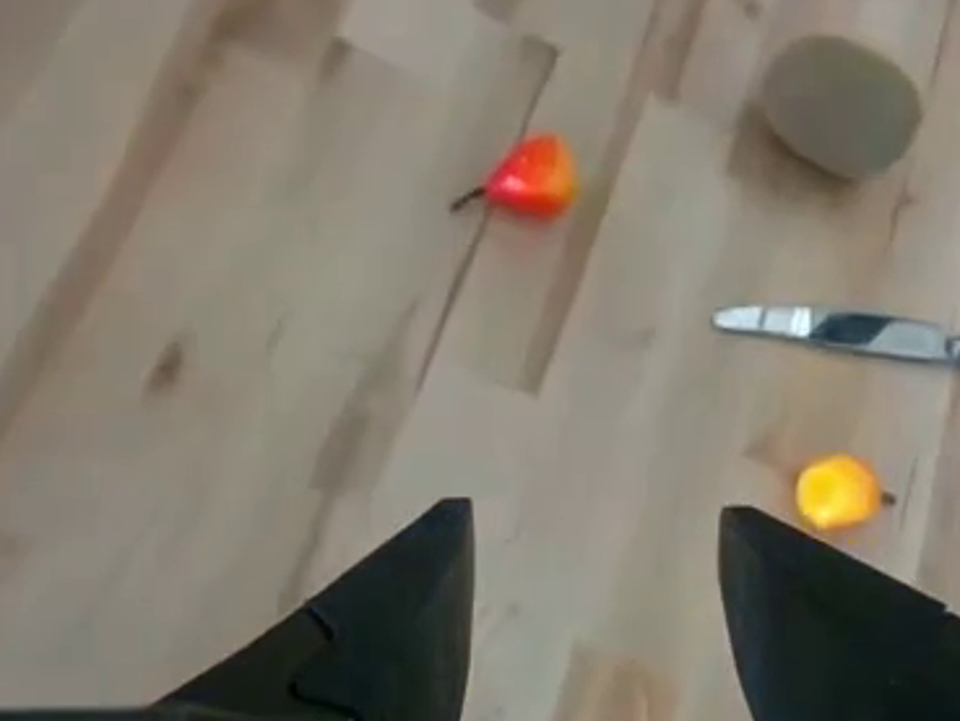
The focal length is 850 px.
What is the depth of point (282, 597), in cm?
28.5
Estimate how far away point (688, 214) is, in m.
0.368
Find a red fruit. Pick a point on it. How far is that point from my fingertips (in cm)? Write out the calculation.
Where the fingertips would meet: at (600, 538), depth ~ 11.0 cm
Red fruit: at (529, 175), depth ~ 33.0 cm
Forward = object depth - fingertip depth = 33.0 - 11.0 = 22.0 cm
Right of the fingertips ~ -0.7 cm
Down from the fingertips ~ -10.3 cm
Straight-line distance = sqrt(forward**2 + right**2 + down**2) = sqrt(22.0**2 + (-0.7)**2 + (-10.3)**2) = 24.3 cm
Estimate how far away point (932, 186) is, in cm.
41.0
